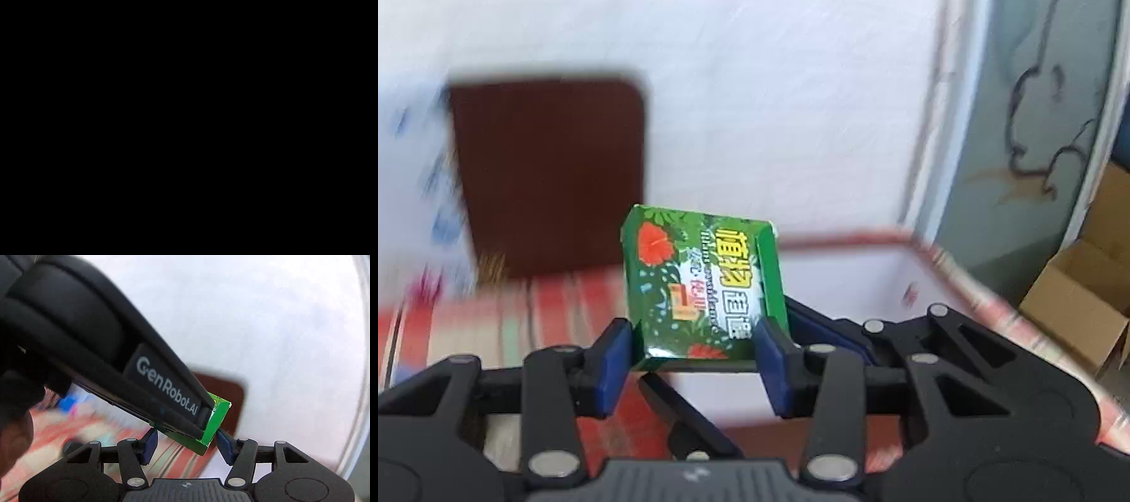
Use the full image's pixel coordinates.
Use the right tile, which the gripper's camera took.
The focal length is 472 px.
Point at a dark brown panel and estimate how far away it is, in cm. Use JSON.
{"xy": [546, 175], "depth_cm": 50.3}
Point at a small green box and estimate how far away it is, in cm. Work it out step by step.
Pixel: (705, 290)
Opposite edges: (698, 212), (713, 368)
Span in the image = √((713 − 698)² + (368 − 212)²) = 157 px
Real span ≈ 5.3 cm
Depth = focal length × real span / span in the image = 472 × 5.3 / 157 = 15.9 cm
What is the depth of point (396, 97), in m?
0.399
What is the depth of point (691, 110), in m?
0.568
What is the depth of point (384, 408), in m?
0.069
